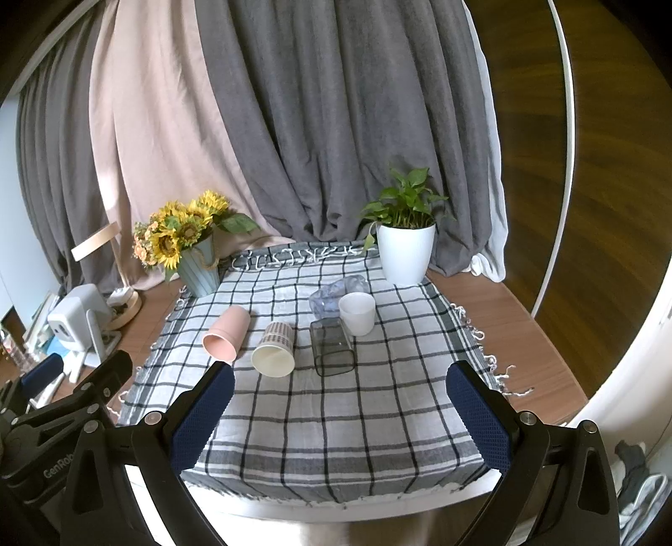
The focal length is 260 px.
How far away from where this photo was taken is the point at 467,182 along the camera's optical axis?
1.696 ft

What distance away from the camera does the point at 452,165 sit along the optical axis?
0.498m

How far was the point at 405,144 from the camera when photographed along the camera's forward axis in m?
0.543

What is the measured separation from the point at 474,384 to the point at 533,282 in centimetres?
55.6

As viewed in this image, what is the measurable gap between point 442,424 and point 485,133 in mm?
610

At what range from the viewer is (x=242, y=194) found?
0.700m

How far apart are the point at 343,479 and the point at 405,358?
0.774 feet

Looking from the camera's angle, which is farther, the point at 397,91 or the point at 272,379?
the point at 397,91

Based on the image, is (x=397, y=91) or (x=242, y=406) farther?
(x=397, y=91)

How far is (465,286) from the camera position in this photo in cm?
60.7

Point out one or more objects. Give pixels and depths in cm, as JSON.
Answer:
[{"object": "pink plastic cup", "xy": [226, 333], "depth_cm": 44.1}]

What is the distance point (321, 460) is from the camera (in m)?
0.297

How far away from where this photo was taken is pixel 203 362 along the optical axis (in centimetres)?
46.3

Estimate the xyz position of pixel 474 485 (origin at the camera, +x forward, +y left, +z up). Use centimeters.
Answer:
(26.8, -20.6, -30.1)

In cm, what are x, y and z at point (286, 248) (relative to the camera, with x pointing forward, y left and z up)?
(76.4, 16.2, 11.9)

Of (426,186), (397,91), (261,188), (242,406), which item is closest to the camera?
(242,406)

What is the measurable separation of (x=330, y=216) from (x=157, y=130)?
59.2 cm

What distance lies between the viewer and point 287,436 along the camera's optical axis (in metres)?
0.331
